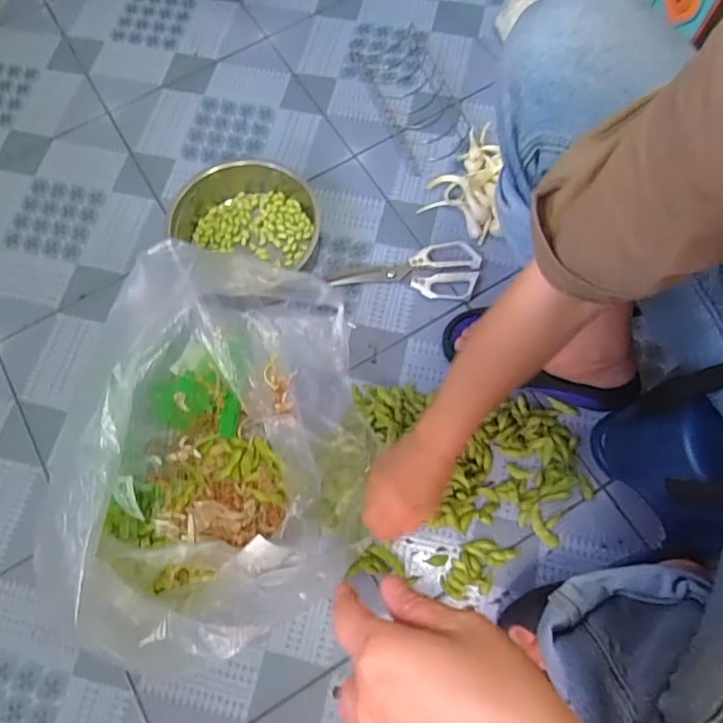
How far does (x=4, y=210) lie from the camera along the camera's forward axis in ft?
2.773

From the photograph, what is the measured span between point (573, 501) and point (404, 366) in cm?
27.5

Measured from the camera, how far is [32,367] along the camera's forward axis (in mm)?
761

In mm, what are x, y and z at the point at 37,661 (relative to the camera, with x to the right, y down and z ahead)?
(-380, 352, 637)

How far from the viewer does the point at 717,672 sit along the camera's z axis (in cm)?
30.3

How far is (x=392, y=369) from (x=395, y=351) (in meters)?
0.026

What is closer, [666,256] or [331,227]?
[666,256]

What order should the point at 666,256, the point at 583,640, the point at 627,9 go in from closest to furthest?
the point at 666,256 → the point at 627,9 → the point at 583,640

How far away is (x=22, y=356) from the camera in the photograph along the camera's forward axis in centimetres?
76.6

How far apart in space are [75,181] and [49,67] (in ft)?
0.819

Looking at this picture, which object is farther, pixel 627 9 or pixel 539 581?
pixel 539 581

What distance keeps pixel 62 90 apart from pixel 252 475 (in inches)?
29.14

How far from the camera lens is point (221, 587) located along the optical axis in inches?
21.61

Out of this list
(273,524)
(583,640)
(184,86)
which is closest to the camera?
(583,640)

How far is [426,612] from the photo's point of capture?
0.256m

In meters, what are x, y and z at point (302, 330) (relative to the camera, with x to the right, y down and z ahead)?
(-0.076, -0.040, 0.700)

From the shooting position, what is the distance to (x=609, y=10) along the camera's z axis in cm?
36.3

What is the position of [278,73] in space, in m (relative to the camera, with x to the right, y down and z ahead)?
(-0.139, -0.484, 0.912)

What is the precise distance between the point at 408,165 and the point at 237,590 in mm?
645

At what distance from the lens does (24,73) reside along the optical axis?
0.922 meters

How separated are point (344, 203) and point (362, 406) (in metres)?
0.323

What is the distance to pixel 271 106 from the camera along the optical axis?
35.08 inches

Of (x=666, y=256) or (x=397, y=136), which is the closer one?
(x=666, y=256)
